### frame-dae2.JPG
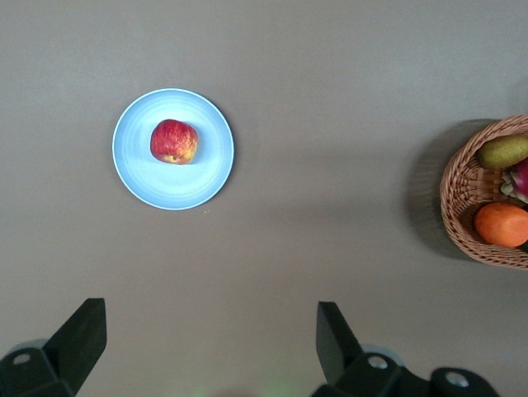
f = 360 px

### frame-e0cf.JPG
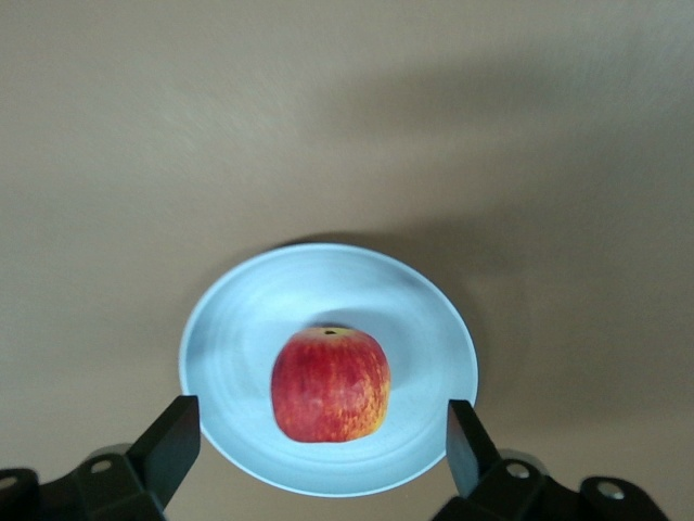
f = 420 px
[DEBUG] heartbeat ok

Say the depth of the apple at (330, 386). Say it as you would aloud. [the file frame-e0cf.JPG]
nine inches
